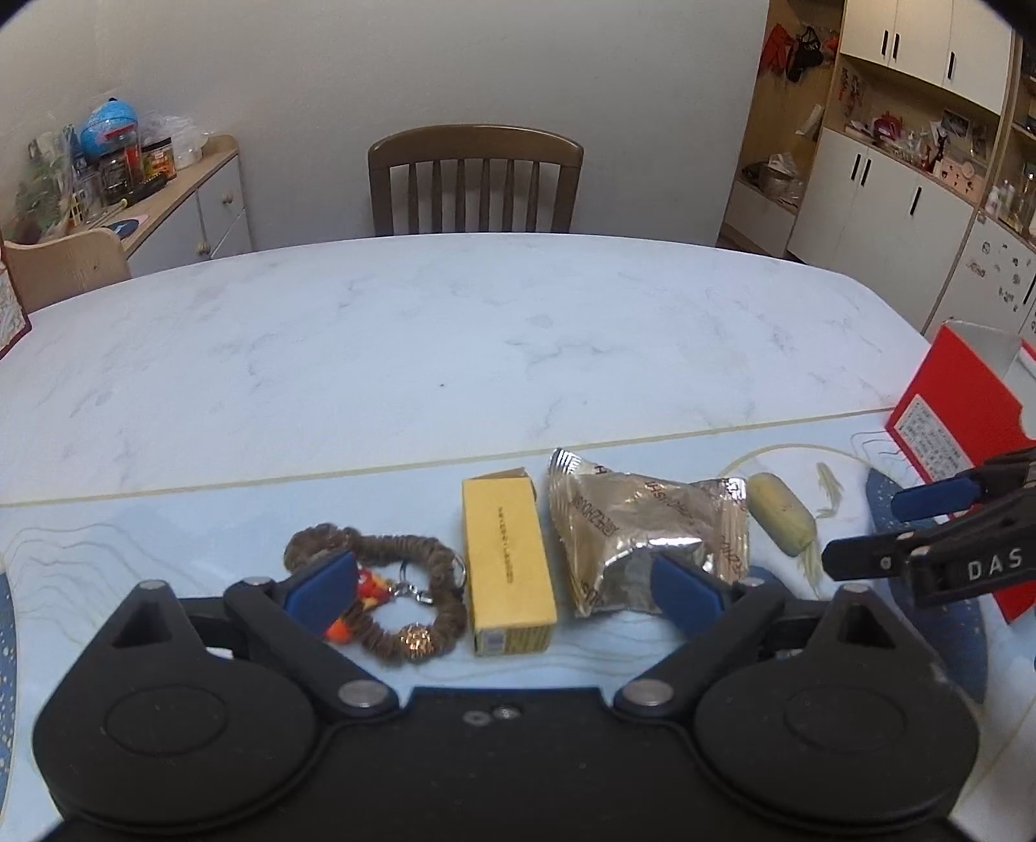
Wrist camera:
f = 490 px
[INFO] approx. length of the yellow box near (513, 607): 3 inches
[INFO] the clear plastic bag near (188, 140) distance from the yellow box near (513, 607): 41 inches
